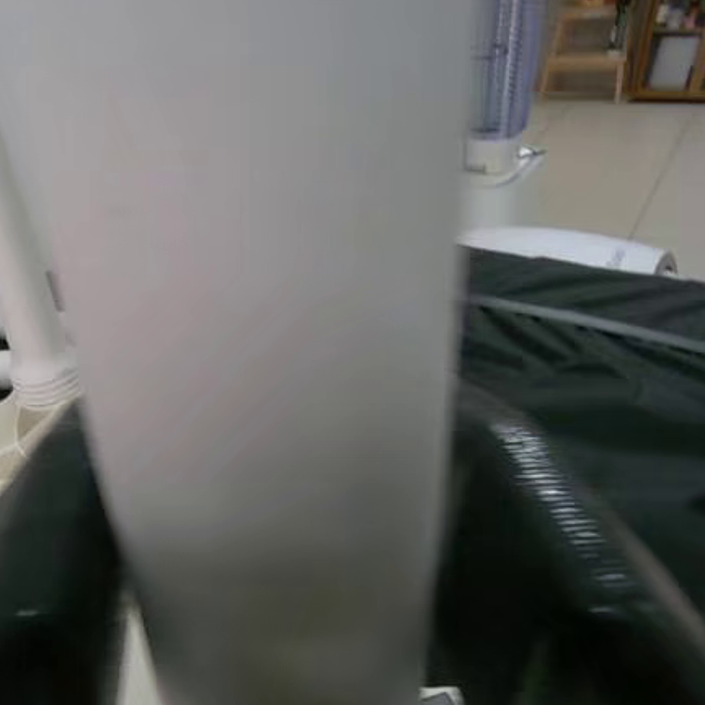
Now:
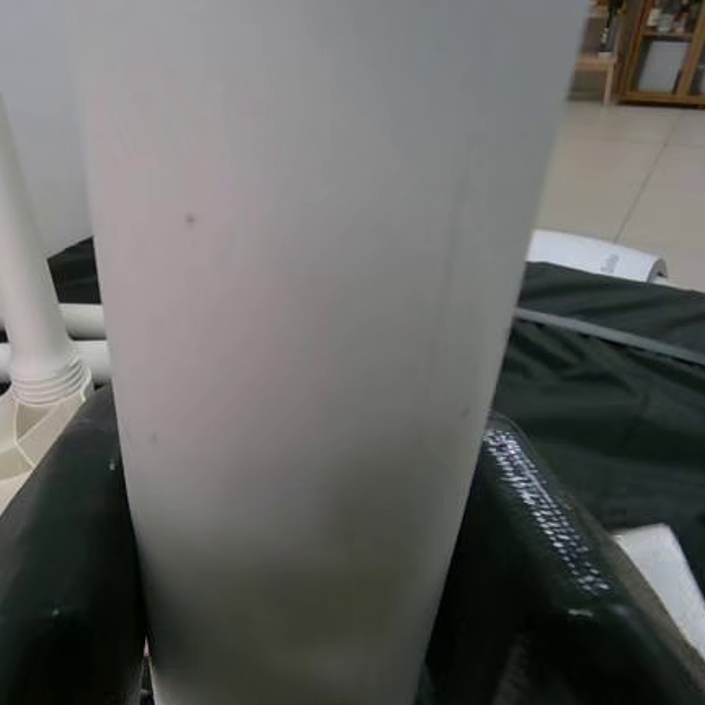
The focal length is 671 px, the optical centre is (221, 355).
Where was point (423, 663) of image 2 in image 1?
on the gripper
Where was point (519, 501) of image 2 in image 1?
on the gripper
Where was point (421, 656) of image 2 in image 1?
on the gripper
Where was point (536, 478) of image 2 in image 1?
on the gripper
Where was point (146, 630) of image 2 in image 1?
on the gripper
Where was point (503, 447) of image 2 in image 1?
on the gripper
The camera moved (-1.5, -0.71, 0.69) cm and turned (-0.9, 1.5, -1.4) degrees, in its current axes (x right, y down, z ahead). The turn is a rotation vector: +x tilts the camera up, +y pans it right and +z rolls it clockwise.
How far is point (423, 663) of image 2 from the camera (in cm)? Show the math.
Match in image 1: it moves with the camera, so can't triangulate
Depth ≈ 7.0 cm
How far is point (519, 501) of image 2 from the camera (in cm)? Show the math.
Match in image 1: it moves with the camera, so can't triangulate
Depth ≈ 6.3 cm
